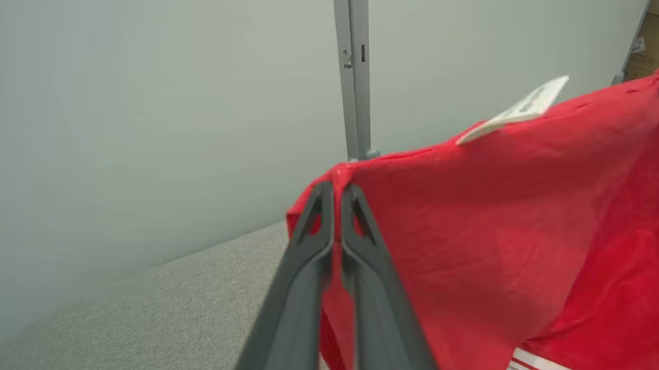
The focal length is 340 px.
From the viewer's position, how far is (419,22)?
62.2 centimetres

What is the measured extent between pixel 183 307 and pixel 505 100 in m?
0.852

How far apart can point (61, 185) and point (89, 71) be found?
18.4cm

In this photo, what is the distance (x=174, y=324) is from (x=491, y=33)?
30.71 inches

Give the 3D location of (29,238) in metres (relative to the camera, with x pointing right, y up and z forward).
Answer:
(-0.471, -0.085, 0.505)

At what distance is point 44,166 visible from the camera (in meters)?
0.463

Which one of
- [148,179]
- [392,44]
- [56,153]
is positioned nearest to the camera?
[56,153]

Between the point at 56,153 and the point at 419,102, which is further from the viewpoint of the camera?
the point at 419,102

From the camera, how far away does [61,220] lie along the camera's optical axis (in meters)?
0.515

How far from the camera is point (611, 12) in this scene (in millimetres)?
833

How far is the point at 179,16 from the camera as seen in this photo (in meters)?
0.444

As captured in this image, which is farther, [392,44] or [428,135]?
[428,135]

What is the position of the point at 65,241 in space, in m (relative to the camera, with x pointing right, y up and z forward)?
(-0.435, -0.093, 0.536)

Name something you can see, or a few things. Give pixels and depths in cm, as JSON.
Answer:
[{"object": "metal post", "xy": [353, 42], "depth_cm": 58.3}, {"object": "pale partition wall", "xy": [91, 78], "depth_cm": 43.5}]

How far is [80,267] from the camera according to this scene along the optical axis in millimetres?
573

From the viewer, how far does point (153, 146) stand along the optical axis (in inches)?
20.68

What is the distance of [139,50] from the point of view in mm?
444

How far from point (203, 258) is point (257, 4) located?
36.3 cm
